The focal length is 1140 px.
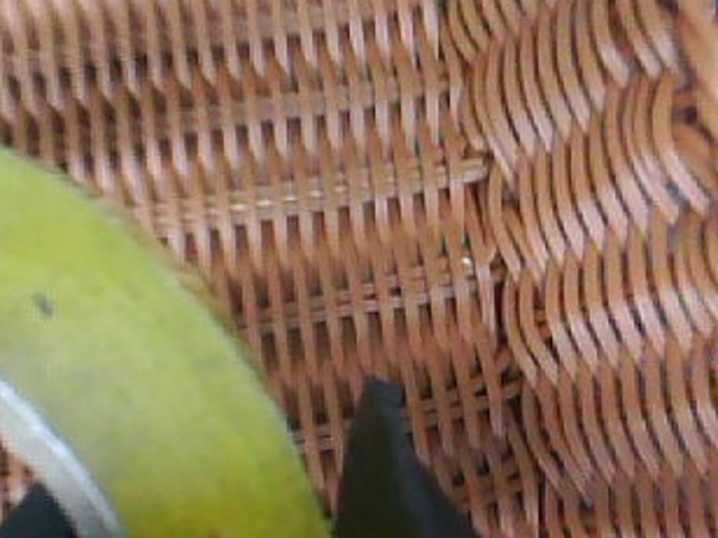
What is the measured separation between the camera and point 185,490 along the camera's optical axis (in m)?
0.09

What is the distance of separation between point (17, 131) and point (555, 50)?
10.9 cm

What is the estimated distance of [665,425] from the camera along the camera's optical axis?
7.92 inches

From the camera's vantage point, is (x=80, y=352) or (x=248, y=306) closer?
(x=80, y=352)

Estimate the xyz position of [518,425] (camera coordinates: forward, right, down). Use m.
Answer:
(0.229, 0.031, 0.031)

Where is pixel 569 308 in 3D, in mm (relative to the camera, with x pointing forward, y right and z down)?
(216, 39, 7)

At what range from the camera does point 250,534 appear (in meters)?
0.09

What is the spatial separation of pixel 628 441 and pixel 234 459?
13.0cm

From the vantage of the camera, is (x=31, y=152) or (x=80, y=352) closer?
(x=80, y=352)

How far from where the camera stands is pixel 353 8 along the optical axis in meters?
0.24

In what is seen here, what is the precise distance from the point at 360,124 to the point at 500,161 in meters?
0.03

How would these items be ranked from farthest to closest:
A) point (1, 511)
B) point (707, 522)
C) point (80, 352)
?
1. point (1, 511)
2. point (707, 522)
3. point (80, 352)

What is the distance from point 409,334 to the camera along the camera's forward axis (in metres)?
0.23

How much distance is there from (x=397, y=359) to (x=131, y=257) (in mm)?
141

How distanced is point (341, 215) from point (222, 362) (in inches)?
5.62

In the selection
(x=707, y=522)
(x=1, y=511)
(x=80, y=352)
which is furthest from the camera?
(x=1, y=511)

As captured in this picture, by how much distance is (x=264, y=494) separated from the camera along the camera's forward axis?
9.4 cm

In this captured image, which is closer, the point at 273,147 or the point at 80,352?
the point at 80,352

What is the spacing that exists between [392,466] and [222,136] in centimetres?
13.5

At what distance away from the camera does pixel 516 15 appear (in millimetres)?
223

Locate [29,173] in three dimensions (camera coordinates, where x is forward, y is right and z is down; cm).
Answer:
(9.0, -2.7, -0.8)

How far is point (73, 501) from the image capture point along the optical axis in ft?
0.29

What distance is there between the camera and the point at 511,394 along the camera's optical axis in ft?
0.76
